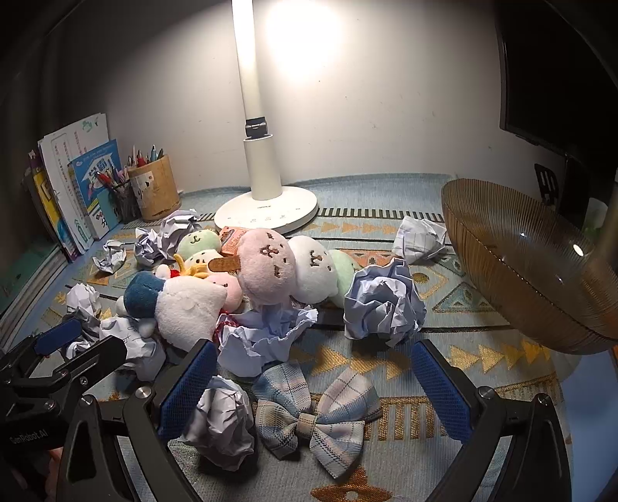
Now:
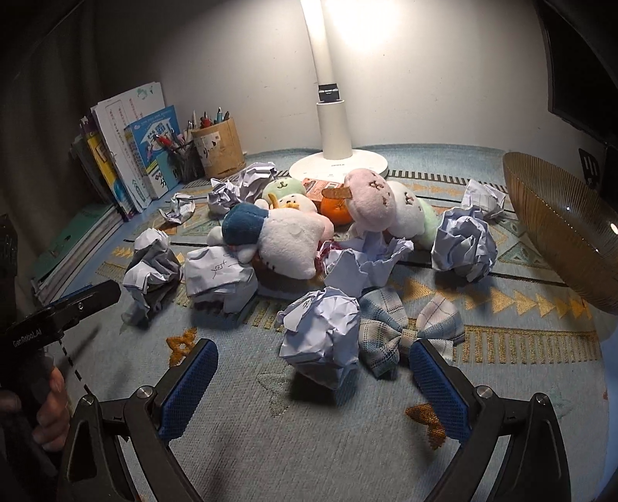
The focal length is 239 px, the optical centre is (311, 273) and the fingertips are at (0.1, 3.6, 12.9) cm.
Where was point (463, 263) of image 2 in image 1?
[378, 331]
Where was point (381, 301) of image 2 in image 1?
[282, 378]
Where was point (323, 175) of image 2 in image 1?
[246, 220]
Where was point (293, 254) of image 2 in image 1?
[186, 332]
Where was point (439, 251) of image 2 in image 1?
[350, 320]
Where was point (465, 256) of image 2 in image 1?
[379, 326]
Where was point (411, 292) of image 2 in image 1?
[323, 362]
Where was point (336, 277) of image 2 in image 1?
[227, 358]
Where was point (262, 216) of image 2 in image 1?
[157, 289]
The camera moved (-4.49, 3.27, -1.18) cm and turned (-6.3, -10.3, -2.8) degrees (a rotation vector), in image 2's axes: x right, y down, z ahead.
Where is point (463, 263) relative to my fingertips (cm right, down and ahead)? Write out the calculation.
In image 1: (378, 331)
Lens distortion: too large to triangulate
Depth by eye ≈ 15.4 cm
Right of the camera ≈ 11.4 cm
Down from the camera ≈ -0.8 cm
Offset = (right, down, depth) − fingertips = (11.4, -0.8, 15.4) − (0.1, 3.6, 12.9) = (11.3, -4.4, 2.5) cm
Between the fingers? no
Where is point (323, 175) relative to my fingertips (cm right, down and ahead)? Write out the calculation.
In image 1: (246, 220)
Lens distortion: too large to triangulate
Depth by eye ≈ 32.5 cm
Right of the camera ≈ 1.7 cm
Down from the camera ≈ -14.3 cm
Offset = (right, down, depth) − fingertips = (1.7, -14.3, 32.5) − (0.1, 3.6, 12.9) = (1.6, -17.9, 19.6) cm
Between the fingers? no
